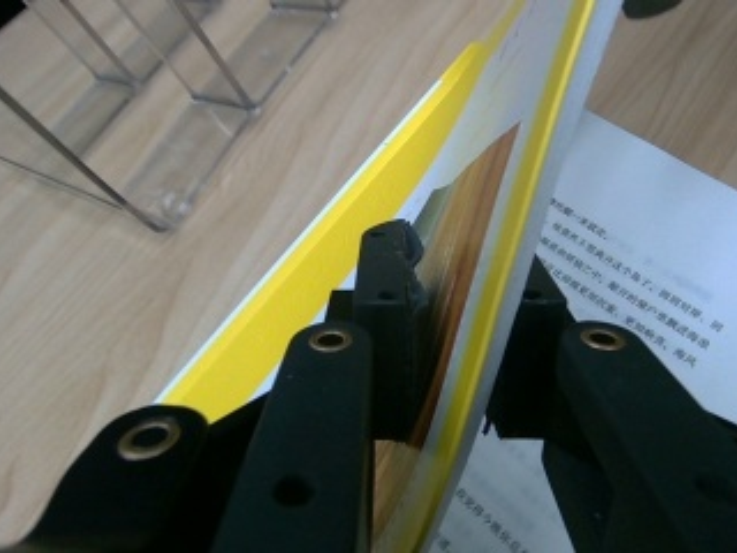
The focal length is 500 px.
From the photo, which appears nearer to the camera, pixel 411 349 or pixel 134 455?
pixel 134 455

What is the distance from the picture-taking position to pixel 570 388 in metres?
0.070

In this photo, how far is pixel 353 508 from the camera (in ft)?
0.160

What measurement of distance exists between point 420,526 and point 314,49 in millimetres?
269

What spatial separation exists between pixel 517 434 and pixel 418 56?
0.222 m

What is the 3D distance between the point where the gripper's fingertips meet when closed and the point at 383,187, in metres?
0.108

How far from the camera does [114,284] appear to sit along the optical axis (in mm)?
244

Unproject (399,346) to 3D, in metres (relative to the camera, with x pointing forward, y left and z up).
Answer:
(0.084, -0.005, -0.012)

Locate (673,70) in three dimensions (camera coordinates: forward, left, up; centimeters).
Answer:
(20.4, -13.1, 8.9)

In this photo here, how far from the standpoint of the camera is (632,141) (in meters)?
0.192

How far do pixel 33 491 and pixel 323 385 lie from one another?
0.646 feet

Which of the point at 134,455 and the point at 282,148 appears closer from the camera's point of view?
the point at 134,455

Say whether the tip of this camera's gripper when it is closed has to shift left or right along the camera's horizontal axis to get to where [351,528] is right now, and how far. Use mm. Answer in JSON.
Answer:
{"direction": "left", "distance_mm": 20}

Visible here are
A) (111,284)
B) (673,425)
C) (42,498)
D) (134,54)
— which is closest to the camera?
(673,425)

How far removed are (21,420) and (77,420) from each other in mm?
29

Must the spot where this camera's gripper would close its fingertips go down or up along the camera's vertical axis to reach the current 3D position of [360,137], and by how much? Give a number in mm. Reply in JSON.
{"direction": "up", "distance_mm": 69}

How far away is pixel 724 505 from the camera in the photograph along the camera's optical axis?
0.045 meters

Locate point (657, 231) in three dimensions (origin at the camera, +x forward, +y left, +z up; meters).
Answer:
(0.172, -0.104, 0.016)

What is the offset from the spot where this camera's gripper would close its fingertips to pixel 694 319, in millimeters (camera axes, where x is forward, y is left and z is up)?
(44, -88, -12)

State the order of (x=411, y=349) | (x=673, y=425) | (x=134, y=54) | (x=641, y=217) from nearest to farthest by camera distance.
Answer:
(x=673, y=425) < (x=411, y=349) < (x=641, y=217) < (x=134, y=54)

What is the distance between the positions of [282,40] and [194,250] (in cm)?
14.2

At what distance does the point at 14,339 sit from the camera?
246mm

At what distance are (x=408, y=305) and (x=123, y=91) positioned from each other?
0.309 m

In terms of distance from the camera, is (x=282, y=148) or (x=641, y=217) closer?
(x=641, y=217)

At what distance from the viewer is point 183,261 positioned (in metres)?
0.237

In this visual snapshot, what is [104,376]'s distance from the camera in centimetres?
21.9

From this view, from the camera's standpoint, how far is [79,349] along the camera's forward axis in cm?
23.1
